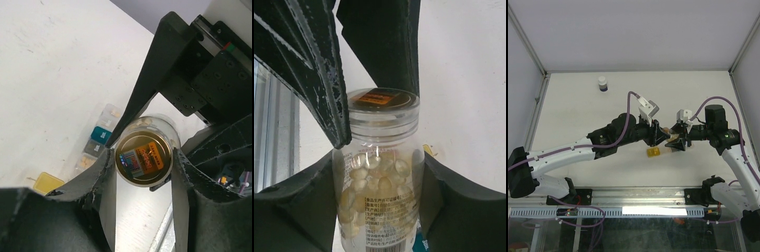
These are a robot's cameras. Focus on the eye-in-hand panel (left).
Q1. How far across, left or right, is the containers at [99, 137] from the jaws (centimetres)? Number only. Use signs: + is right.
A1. -8.8

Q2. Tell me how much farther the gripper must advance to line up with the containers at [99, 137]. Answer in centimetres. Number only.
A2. 14.6

